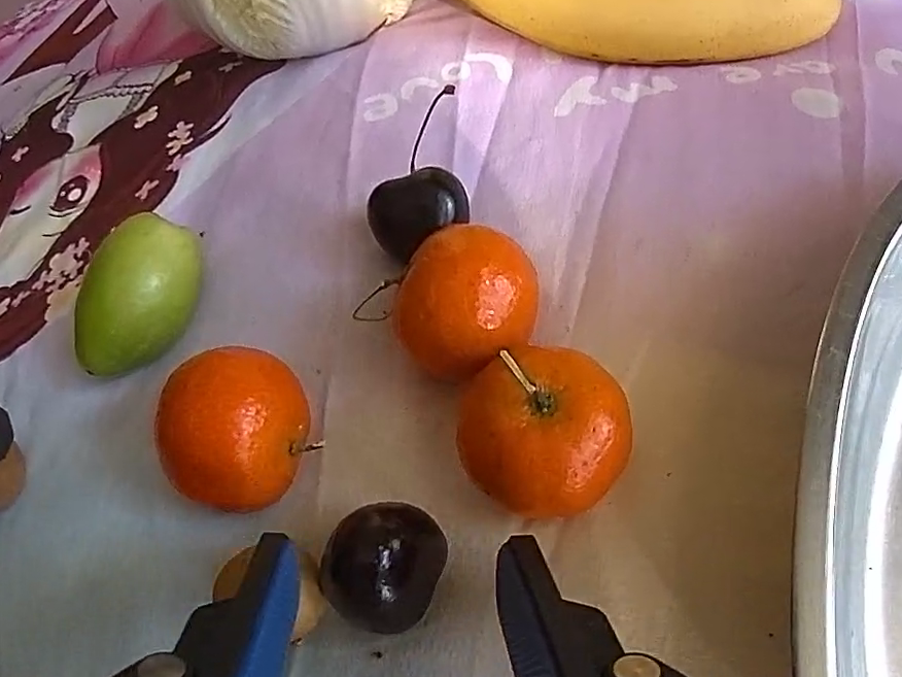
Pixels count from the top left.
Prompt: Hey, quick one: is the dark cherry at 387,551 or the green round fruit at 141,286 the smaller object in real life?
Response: dark cherry

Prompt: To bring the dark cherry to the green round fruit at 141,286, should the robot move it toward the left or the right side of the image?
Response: left

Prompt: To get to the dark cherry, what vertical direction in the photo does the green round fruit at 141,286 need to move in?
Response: down

